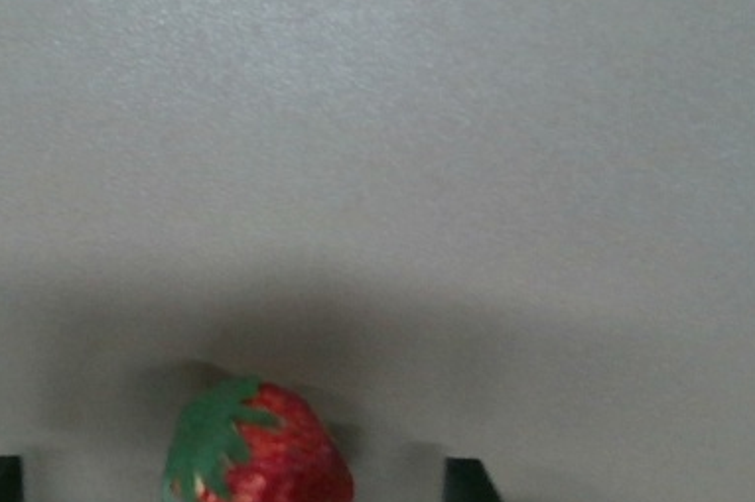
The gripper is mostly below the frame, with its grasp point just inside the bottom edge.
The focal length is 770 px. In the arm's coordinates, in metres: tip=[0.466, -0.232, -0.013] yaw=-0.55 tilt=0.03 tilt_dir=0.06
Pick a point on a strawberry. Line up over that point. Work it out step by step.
Strawberry: pixel (257, 463)
Going straight down, the gripper lands at: (234, 480)
Offset right in the picture ≈ 0.006 m
Offset up in the picture ≈ 0.018 m
Picture right, in the arm's axes = (cos(yaw), sin(yaw)) = (cos(-0.55), sin(-0.55)) = (0.853, -0.523)
Picture up, in the arm's axes = (-sin(yaw), cos(yaw)) = (0.523, 0.853)
Move = offset right × picture right + offset up × picture up = 0.006 × (0.853, -0.523) + 0.018 × (0.523, 0.853) = (0.015, 0.012) m
New position = tip + move = (0.466, -0.232) + (0.015, 0.012) = (0.481, -0.220) m
Length of the move = √(0.015² + 0.012²) = 0.019 m
Lined up to begin with (within 0.02 m)? 0.019 < 0.02, so yes
